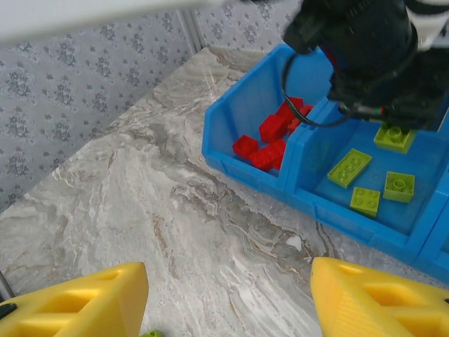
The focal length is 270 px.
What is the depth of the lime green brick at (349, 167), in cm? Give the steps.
Physical size ≈ 3.4 cm
Endpoints: (341, 160), (358, 175)
Size in pixels = √((358 − 341)² + (175 − 160)²) = 23 px
Distance from the camera = focal length × physical size ÷ size in pixels = 270 × 3.4 ÷ 23 = 39.9 cm
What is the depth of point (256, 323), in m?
0.31
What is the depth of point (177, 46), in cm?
81.2
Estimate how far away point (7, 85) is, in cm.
52.9
